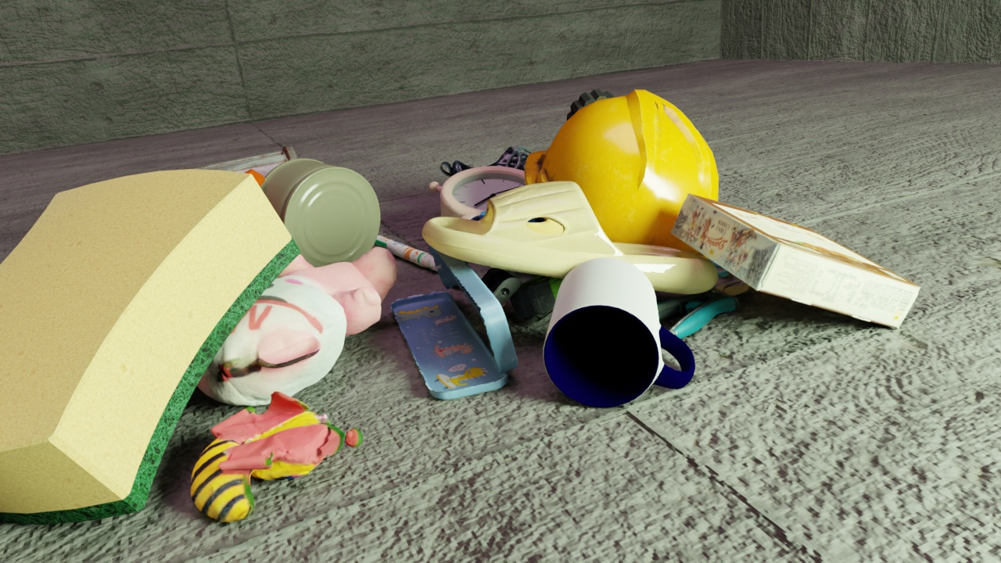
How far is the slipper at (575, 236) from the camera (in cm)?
61.7
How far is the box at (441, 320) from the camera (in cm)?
61.3
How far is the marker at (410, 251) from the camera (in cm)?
85.2
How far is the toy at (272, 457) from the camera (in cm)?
45.0
